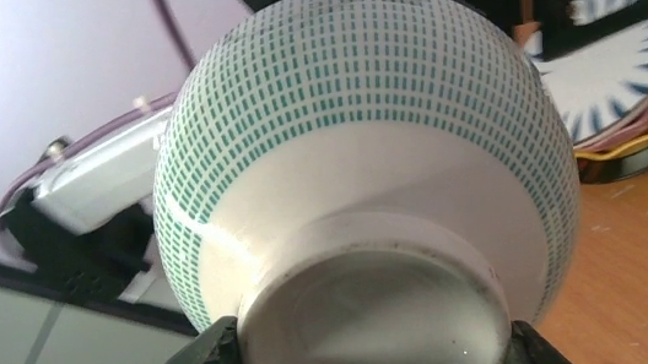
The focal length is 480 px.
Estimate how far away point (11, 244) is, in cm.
39.4
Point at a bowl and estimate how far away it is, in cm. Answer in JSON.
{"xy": [368, 190], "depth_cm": 8.4}
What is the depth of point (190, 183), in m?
0.095
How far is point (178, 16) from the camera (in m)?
0.672
